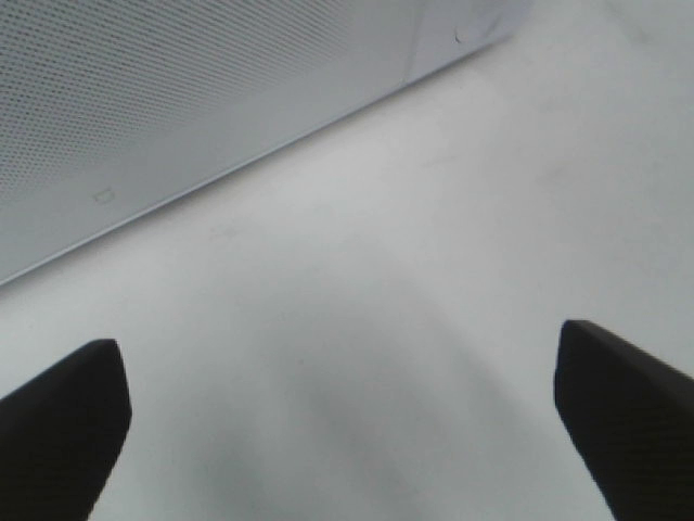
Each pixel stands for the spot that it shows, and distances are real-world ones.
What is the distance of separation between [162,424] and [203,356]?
0.034 metres

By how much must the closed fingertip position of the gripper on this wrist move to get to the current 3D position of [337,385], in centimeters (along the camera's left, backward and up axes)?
(0.3, -12.7, -3.7)

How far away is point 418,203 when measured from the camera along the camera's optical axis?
295 mm

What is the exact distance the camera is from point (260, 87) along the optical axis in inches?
9.76

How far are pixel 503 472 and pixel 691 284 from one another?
0.137 metres

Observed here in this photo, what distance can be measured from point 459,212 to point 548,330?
0.076 metres

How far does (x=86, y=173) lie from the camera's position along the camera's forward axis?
0.229m

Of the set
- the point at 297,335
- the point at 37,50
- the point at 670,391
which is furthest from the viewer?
the point at 297,335

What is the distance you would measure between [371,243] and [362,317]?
1.63 inches

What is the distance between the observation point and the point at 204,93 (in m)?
0.232

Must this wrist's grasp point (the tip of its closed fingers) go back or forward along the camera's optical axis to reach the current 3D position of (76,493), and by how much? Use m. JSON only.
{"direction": "back", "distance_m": 0.021}

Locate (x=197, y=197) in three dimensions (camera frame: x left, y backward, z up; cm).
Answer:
(8.1, -29.5, 2.2)

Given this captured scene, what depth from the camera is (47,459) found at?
0.297 ft

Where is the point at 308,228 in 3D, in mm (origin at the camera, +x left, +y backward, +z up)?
(20, -287, 4)

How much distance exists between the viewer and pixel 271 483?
229 mm

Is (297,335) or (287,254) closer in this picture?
(297,335)

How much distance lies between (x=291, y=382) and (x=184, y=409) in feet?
0.159

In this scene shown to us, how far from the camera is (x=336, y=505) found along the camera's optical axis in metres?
0.225

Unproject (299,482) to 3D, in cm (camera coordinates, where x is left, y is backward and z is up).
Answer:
(1.9, -22.9, -10.4)

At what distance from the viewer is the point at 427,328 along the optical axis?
26.1 centimetres

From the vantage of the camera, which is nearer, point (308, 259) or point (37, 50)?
point (37, 50)

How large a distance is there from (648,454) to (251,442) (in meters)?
0.181

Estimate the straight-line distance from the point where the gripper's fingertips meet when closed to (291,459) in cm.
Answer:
13.2

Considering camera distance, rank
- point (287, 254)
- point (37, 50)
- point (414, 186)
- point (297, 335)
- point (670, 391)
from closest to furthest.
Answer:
point (670, 391)
point (37, 50)
point (297, 335)
point (287, 254)
point (414, 186)

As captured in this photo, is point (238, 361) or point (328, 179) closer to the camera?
point (238, 361)

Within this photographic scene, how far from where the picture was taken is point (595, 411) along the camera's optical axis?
0.349ft

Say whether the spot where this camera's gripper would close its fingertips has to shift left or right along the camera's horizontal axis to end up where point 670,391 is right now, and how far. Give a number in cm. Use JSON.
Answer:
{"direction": "right", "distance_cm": 5.2}
